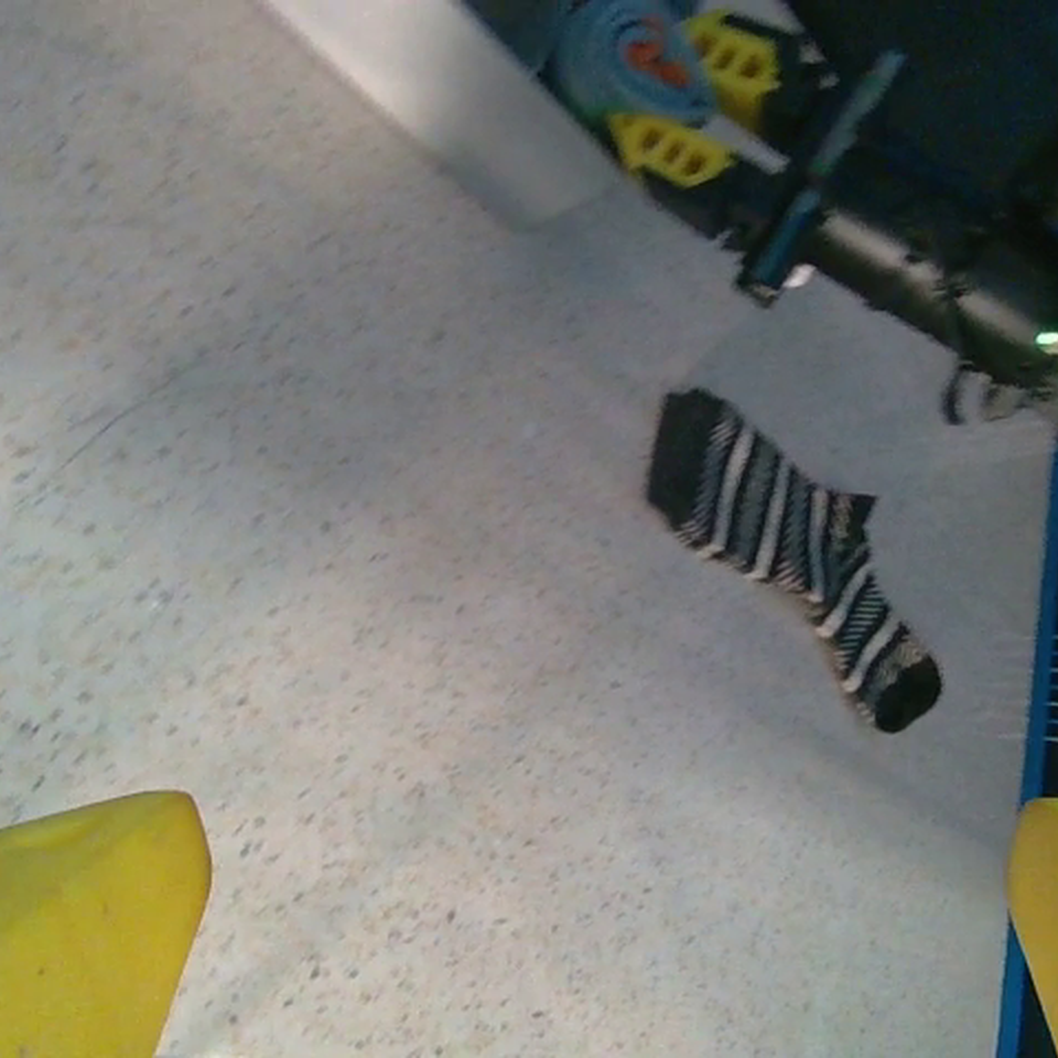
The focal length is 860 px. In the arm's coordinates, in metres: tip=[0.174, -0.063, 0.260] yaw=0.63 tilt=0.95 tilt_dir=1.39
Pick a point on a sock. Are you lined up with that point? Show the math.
Sock: pixel (721, 486)
Spot straight below the gripper: (48, 700)
Error right in the picture: about 0.339 m
Error up in the picture: about 0.110 m
Picture right, in the arm's axes = (cos(yaw), sin(yaw)) = (cos(0.63), sin(0.63)) = (0.808, 0.589)
Picture up, in the arm's axes = (-sin(yaw), cos(yaw)) = (-0.589, 0.808)
Move = error right * picture right + error up * picture up = 0.339 * (0.808, 0.589) + 0.110 * (-0.589, 0.808) = (0.209, 0.289) m
Target = tip + move = (0.174, -0.063) + (0.209, 0.289) = (0.383, 0.226) m
Distance to move = sqrt(0.209^2 + 0.289^2) = 0.357 m
Lined up (within 0.02 m)? 0.357 >= 0.02, so no
